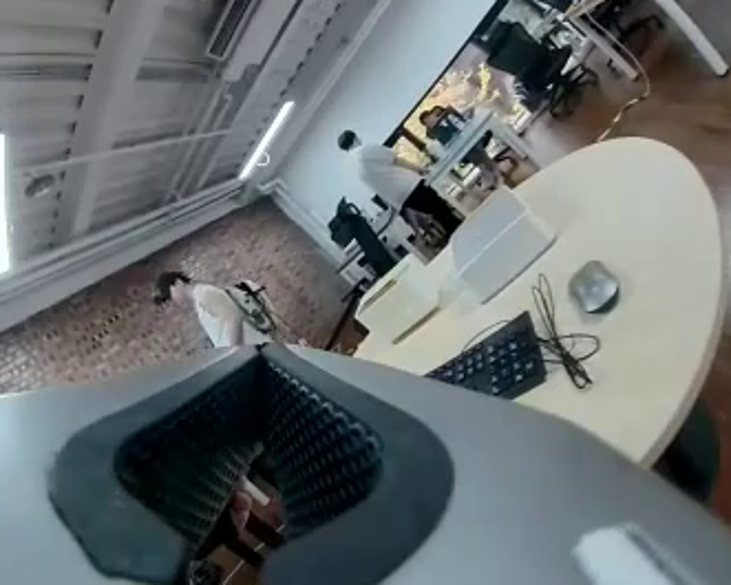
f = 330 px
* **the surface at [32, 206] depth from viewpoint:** 174.1 cm
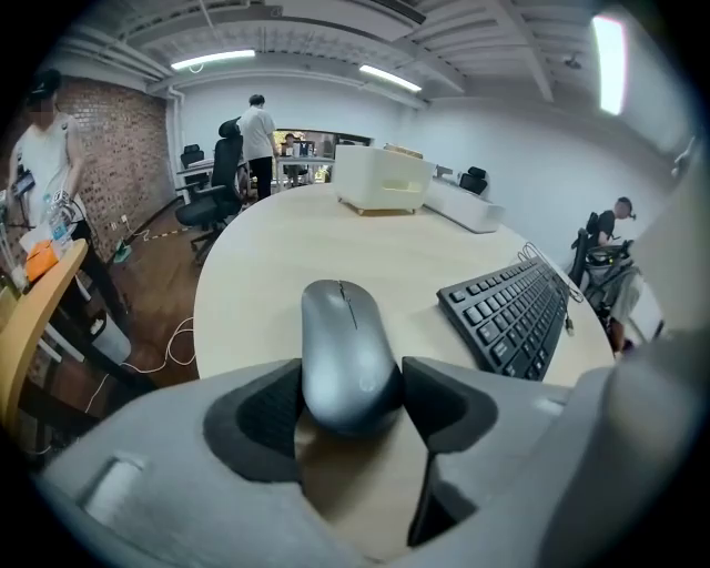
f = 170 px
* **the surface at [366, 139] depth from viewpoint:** 359.4 cm
